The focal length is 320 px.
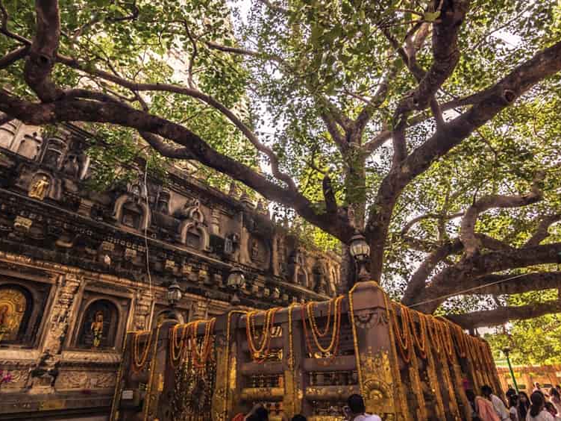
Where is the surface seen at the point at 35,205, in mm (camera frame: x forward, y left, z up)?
(7439, 5643, 112)

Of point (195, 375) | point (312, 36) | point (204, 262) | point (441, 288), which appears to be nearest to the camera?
point (312, 36)

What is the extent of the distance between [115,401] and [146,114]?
20.9 feet

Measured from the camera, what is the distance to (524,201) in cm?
925

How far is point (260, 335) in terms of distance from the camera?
5.82m

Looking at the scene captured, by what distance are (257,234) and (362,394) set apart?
412 inches

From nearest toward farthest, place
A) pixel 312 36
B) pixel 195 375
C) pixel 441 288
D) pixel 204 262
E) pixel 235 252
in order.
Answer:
pixel 312 36 → pixel 195 375 → pixel 441 288 → pixel 204 262 → pixel 235 252

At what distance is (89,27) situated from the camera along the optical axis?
287 inches

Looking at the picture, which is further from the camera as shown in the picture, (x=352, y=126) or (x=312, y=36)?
(x=352, y=126)

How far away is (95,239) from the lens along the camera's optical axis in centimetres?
831

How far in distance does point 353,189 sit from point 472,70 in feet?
15.6

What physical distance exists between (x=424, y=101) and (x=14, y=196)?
883 cm

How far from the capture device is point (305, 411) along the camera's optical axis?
4.80 metres

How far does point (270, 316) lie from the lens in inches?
221

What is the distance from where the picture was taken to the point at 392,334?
14.7 ft

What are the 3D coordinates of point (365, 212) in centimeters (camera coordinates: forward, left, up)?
(1042, -277, -6)

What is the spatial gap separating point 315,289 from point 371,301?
40.9 feet

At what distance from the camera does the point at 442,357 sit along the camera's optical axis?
6025mm

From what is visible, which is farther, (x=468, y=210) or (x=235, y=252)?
(x=235, y=252)

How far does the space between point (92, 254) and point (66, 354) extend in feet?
7.68

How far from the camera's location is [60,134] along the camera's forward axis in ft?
29.5

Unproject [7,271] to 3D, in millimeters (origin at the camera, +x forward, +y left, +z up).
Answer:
(6957, 5867, -1309)

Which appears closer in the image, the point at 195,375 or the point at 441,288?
the point at 195,375
